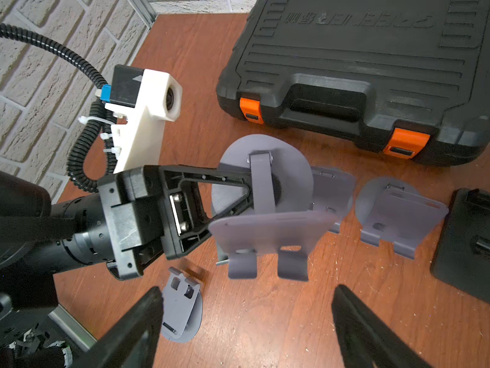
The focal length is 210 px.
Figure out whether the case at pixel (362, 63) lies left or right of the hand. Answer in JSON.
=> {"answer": "right"}
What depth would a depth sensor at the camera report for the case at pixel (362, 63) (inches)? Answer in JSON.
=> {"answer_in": 11.1}
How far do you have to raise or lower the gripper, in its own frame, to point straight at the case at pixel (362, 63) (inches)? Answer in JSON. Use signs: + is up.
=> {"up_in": 3.7}
